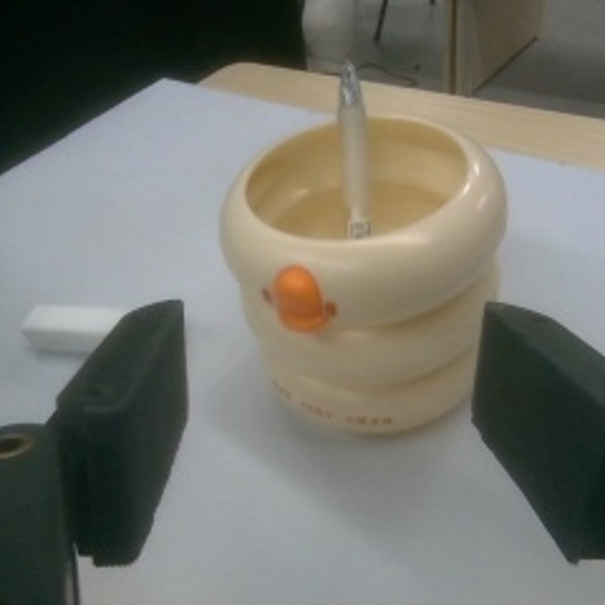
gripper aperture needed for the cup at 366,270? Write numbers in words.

Ten centimetres

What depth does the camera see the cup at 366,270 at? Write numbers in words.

Sixteen centimetres

